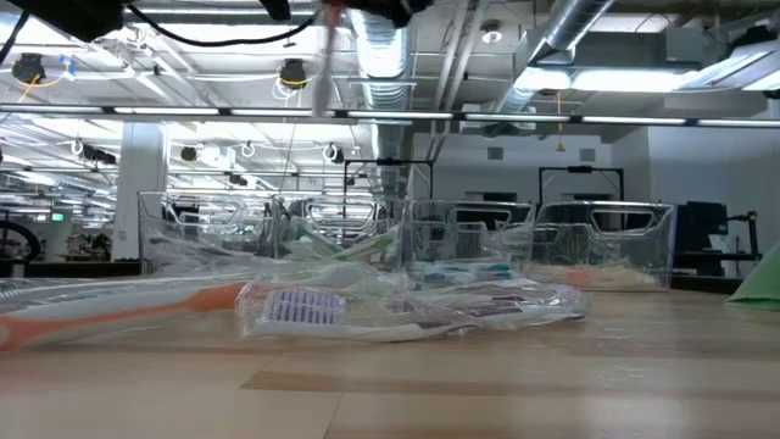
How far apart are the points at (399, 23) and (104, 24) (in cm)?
26.7
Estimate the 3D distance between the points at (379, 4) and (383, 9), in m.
0.008
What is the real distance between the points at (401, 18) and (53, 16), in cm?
29.6
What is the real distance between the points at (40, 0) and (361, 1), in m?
0.256
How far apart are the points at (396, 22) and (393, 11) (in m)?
0.034
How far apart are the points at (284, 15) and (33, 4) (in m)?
0.200
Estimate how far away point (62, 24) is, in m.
0.345
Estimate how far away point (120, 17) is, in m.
0.335
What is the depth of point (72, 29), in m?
0.352
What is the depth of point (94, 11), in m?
0.324
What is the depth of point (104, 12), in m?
0.319
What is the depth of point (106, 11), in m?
0.320
